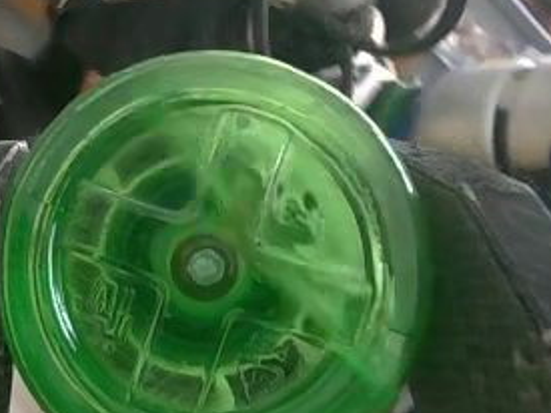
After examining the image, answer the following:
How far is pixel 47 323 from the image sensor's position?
8.2 cm

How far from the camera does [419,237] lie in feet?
0.278

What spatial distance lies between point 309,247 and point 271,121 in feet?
0.045

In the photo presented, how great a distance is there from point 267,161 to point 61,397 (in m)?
0.032

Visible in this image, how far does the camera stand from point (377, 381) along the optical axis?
84 mm

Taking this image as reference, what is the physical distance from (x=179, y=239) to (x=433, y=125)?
0.297m

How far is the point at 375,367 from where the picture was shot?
0.084m

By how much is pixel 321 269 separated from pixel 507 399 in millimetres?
21

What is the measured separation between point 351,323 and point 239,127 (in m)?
0.023

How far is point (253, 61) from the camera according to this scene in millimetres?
87

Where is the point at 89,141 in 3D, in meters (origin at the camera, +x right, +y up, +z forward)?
(-0.020, 0.007, 0.083)

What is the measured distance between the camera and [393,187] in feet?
0.279

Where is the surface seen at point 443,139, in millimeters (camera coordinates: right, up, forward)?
(72, 30, 366)

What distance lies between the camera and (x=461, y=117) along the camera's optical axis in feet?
1.188

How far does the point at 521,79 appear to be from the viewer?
35.7 cm

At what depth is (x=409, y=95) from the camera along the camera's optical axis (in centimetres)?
37.6

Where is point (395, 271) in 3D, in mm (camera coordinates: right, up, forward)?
(12, -6, 85)
